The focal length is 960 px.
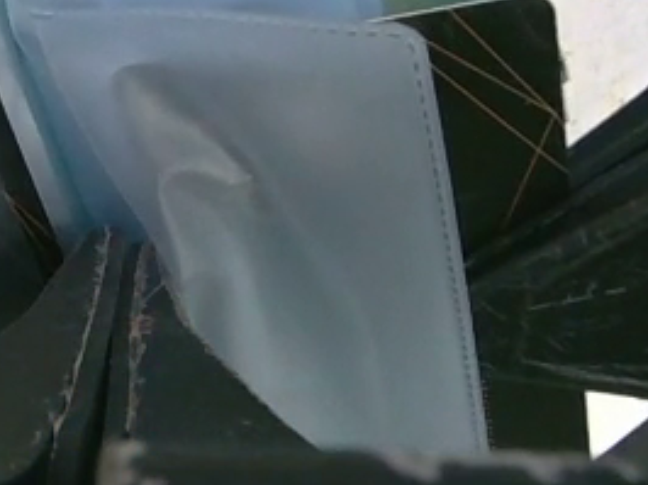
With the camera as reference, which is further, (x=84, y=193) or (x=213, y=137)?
(x=84, y=193)

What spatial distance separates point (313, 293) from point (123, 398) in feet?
0.159

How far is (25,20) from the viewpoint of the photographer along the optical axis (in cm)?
13.3

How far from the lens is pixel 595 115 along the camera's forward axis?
249 mm

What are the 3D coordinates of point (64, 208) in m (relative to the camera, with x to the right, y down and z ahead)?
(-0.041, -0.005, 0.147)

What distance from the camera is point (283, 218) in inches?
5.02

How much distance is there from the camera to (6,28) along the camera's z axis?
0.442ft

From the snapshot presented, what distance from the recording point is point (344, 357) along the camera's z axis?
13.3 centimetres

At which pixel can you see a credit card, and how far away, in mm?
(493,91), 117 mm

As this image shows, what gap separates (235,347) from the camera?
0.138 metres

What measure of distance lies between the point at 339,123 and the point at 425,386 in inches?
1.46

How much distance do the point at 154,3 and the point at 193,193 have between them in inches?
1.43

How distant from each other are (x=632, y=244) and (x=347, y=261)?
0.110ft

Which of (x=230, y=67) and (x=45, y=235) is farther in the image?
(x=45, y=235)

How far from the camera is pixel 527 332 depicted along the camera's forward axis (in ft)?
0.427

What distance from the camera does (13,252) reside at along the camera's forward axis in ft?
0.477

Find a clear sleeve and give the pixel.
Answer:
(283, 213)

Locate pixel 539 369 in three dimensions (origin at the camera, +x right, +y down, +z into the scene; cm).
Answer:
(2.7, 1.6, 13.4)

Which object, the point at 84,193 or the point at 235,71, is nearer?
the point at 235,71
